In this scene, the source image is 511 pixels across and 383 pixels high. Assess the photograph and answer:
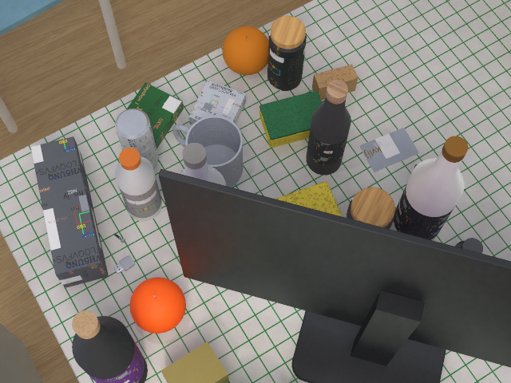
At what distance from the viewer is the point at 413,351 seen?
1226mm

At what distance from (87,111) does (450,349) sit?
159.0 cm

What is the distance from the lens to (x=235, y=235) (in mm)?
956

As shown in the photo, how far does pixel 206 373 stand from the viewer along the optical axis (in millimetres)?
1150

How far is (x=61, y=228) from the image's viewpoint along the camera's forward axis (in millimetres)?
1235

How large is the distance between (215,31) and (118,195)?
1329mm

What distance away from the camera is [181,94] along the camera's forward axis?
1.41 metres

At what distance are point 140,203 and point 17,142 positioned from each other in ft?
4.19

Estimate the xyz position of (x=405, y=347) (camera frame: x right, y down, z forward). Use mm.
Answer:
(226, 236, 1228)

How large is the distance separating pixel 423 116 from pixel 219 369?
0.56 meters

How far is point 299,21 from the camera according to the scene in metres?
1.29

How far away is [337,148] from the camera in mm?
1265

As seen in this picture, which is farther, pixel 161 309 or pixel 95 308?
pixel 95 308

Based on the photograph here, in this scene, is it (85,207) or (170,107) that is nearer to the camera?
(85,207)

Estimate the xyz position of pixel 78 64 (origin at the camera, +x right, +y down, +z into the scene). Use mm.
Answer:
(-546, -393, 2507)

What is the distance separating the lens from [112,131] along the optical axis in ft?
4.53

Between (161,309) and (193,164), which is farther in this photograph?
(161,309)
